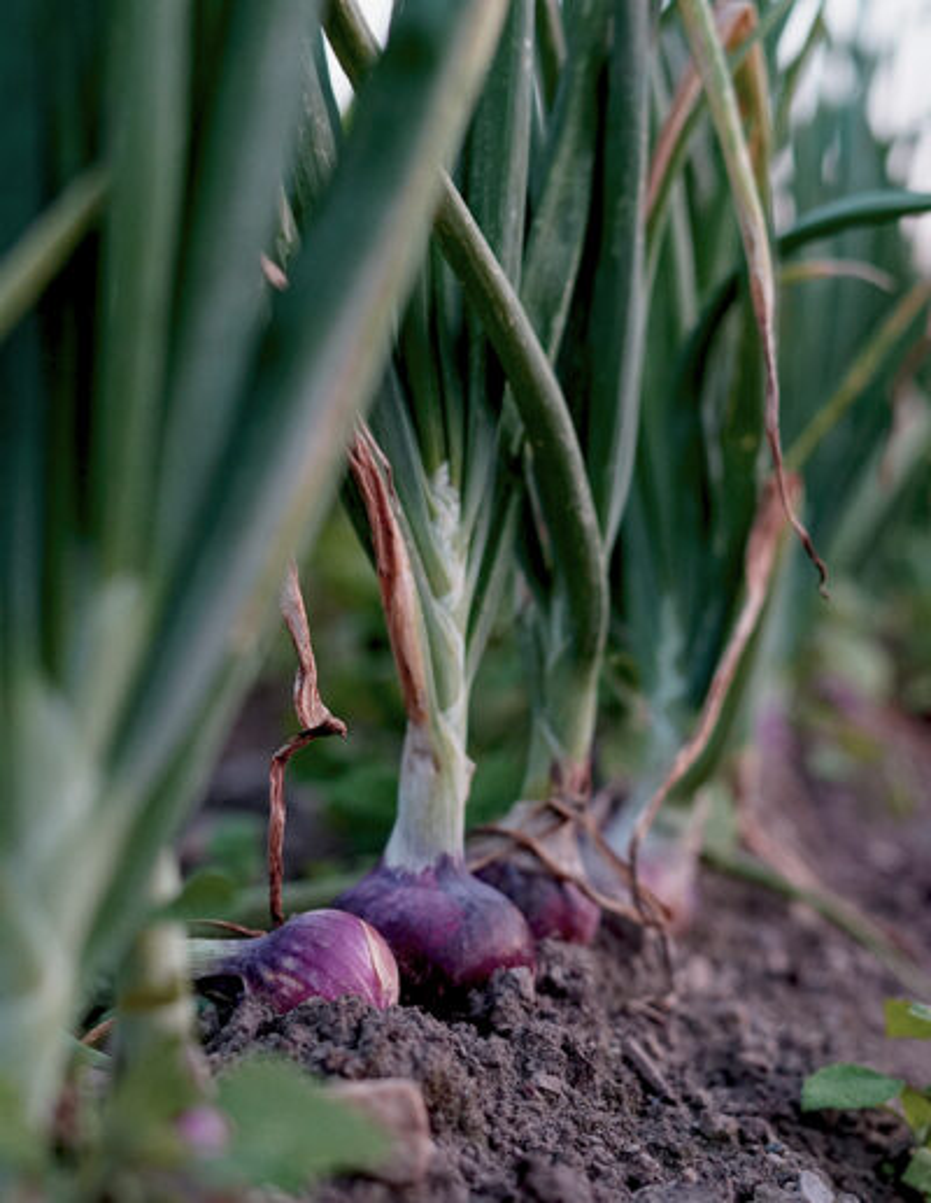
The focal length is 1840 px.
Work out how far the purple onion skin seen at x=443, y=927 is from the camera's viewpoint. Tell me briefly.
That's 60.3 centimeters.
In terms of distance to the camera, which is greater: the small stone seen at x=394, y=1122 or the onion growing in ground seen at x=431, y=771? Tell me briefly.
Looks like the onion growing in ground.
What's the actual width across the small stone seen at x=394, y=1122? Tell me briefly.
Roughly 3.0 centimeters.
